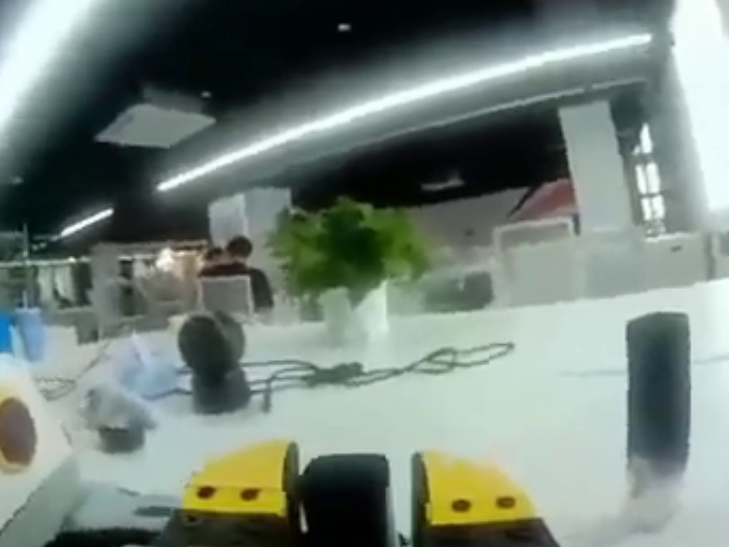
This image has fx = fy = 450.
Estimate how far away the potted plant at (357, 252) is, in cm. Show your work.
Real size ≈ 27.1 cm
Edges: (307, 301), (402, 210)
Apparent size = √((402 - 307)² + (301 - 210)²) = 132 px
Depth = focal length × real size / apparent size = 450 × 27.1 / 132 = 92.4 cm
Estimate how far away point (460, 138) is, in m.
4.979
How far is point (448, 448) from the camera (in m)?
0.365
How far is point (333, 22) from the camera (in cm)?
289.5
